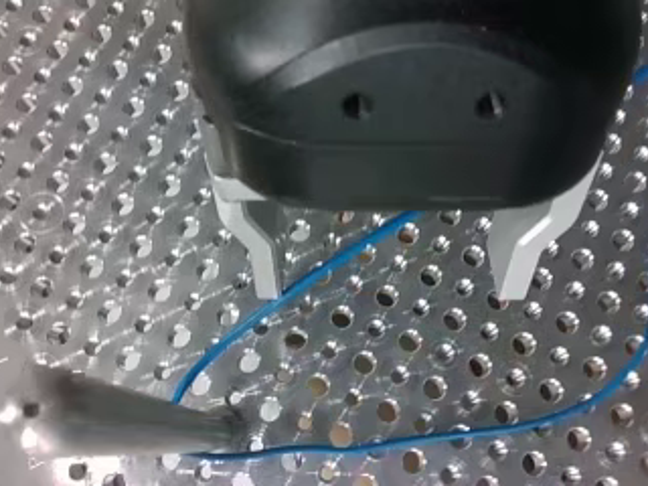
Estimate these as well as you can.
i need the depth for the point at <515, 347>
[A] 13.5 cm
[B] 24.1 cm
B
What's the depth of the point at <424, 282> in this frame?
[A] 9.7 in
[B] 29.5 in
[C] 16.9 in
A
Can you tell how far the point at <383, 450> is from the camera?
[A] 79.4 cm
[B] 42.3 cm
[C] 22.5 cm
C
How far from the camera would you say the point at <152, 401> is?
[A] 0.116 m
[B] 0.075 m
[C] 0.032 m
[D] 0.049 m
A
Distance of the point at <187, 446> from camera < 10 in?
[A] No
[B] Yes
B
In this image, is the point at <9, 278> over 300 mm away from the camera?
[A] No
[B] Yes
A
